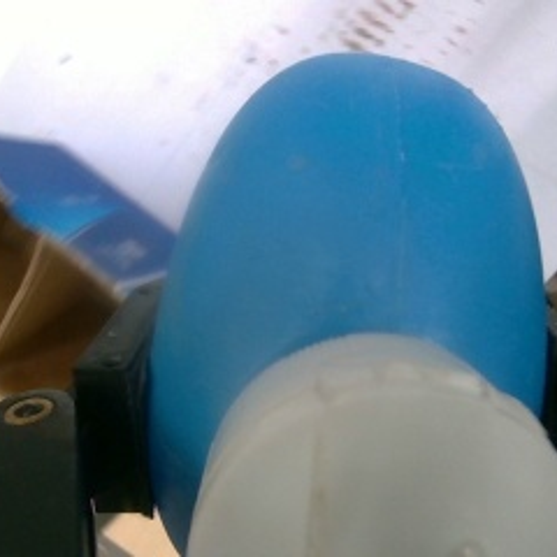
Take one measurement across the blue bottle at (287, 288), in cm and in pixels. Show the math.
Actual size: about 6.8 cm
Opposite edges: (153, 340), (528, 195)
Apparent size = sqrt((528 - 153)^2 + (340 - 195)^2) = 402 px
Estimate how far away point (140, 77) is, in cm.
40.0
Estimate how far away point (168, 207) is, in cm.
42.2
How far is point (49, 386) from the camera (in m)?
0.320
